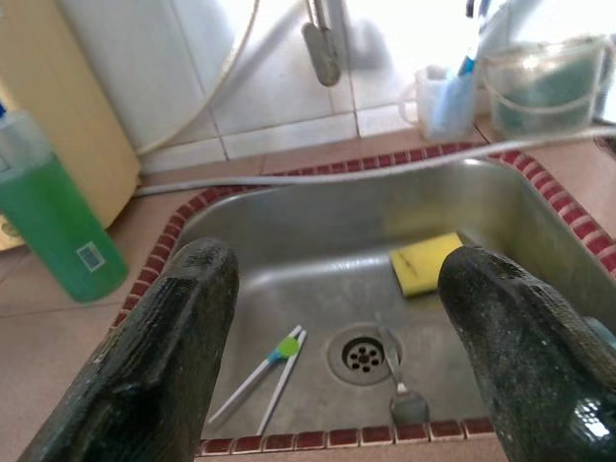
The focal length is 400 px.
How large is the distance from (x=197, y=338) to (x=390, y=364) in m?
0.411

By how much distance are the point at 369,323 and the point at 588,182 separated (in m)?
0.281

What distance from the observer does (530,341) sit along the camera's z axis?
0.067m

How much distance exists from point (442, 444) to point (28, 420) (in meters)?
0.287

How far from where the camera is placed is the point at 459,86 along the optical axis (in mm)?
442

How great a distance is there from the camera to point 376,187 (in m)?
0.494

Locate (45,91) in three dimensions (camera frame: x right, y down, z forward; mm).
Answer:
(-261, -139, 391)

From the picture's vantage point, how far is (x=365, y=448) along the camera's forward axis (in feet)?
0.738

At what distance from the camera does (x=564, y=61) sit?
38.2 cm

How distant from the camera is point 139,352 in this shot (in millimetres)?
61

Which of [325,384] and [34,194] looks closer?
[34,194]

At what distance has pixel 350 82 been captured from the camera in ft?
1.674

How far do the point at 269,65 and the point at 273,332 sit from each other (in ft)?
1.131

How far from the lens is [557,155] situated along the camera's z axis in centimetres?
41.6

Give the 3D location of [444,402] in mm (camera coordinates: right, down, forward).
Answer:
(140, 177, 404)

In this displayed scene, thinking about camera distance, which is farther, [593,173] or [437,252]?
[437,252]

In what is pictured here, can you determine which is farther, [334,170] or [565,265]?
[334,170]

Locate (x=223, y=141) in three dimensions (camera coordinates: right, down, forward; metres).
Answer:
(-0.121, -0.128, 0.562)

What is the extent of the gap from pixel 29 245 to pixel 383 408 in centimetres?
37.4

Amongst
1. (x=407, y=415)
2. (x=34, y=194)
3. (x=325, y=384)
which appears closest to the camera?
(x=34, y=194)

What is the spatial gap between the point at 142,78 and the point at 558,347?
558 millimetres

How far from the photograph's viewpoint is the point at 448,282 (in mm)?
100

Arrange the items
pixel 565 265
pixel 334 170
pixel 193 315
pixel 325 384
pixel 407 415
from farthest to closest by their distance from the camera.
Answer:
pixel 334 170 > pixel 325 384 > pixel 407 415 > pixel 565 265 > pixel 193 315
